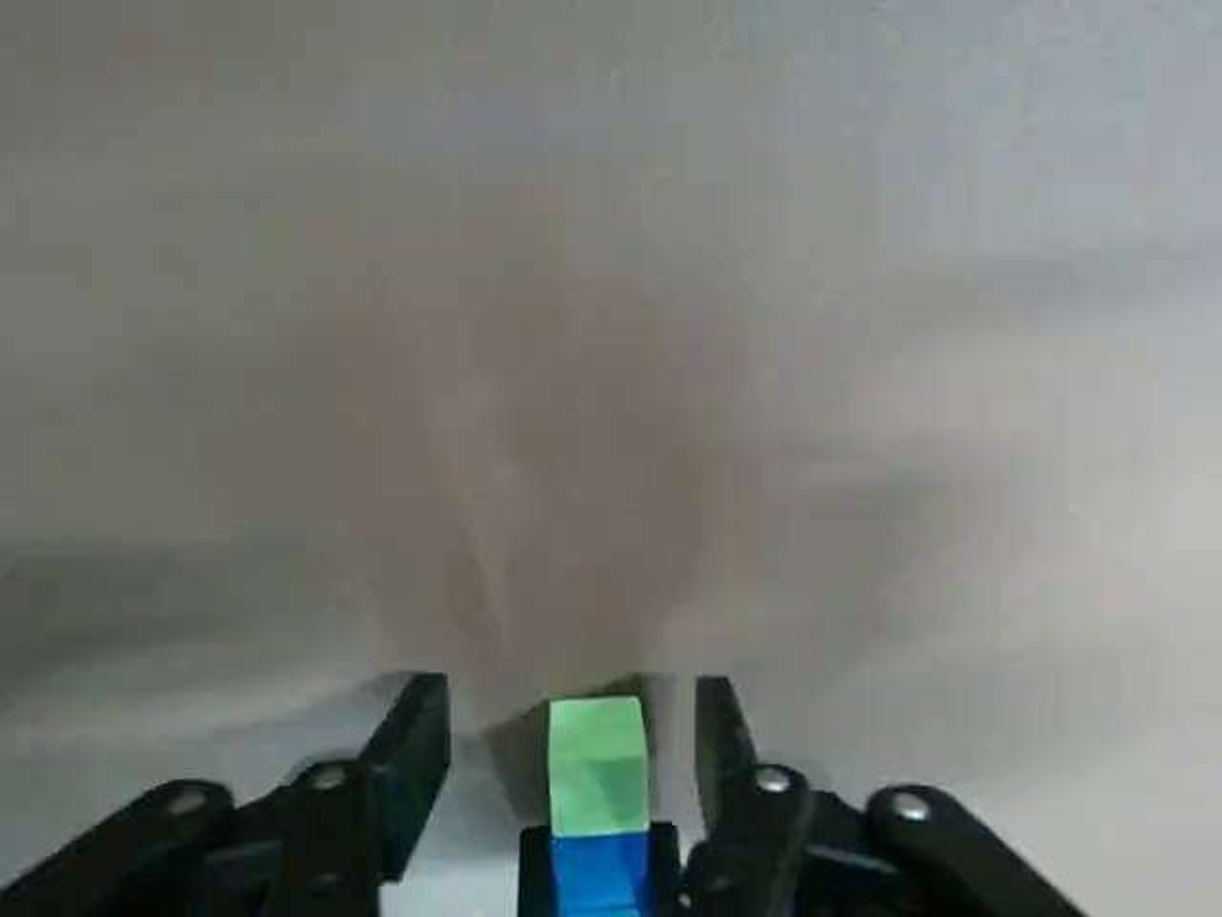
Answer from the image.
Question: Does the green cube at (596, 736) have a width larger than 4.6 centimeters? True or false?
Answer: False.

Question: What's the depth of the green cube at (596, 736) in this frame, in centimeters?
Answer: 14.6 centimeters.

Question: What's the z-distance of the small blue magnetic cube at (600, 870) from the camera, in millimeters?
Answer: 141 millimeters.

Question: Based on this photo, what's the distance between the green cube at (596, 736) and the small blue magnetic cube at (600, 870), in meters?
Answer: 0.024 meters.

